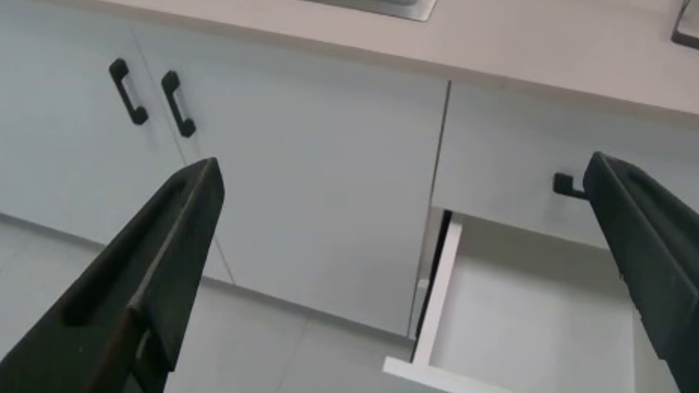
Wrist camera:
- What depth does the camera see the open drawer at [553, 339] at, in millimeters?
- Approximately 723 mm
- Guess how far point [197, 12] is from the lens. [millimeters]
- Approximately 530 mm
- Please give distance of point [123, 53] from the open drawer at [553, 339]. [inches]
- Approximately 28 in
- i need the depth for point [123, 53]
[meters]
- Approximately 0.62 m
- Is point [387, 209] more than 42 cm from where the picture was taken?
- Yes
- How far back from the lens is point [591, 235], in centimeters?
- Approximately 61 cm
